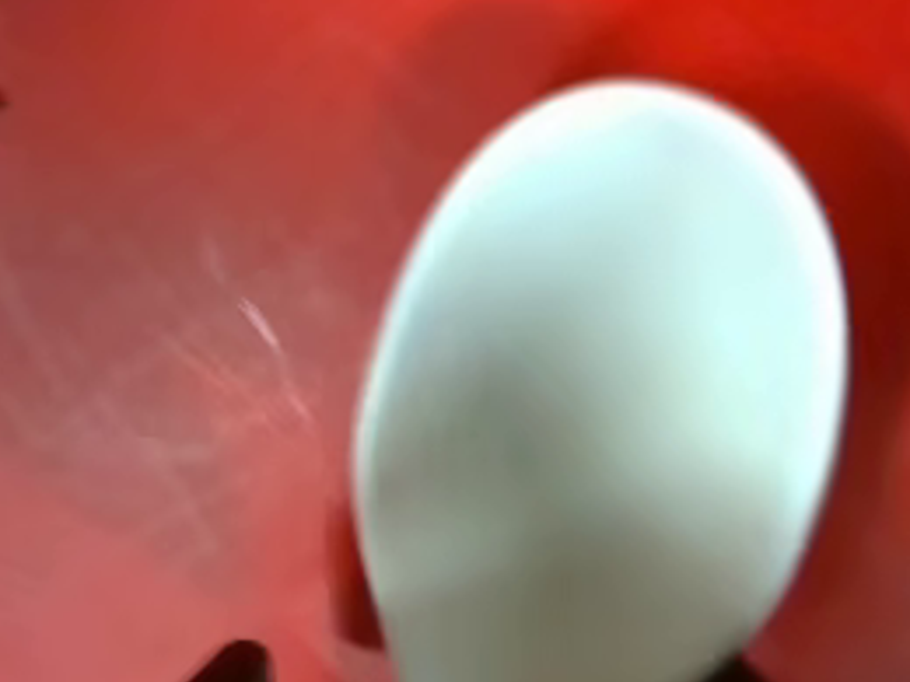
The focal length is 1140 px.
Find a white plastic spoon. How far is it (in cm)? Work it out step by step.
Pixel: (610, 354)
Edge pixels: (357, 493), (816, 504)
Apparent size = sqrt((816 - 357)^2 + (504 - 493)^2) = 459 px
Physical size: about 3.4 cm
Distance = focal length * physical size / apparent size = 1140 * 3.4 / 459 = 8.4 cm
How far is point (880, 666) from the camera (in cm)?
9.0
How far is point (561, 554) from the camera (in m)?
0.084
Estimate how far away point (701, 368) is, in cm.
7.7
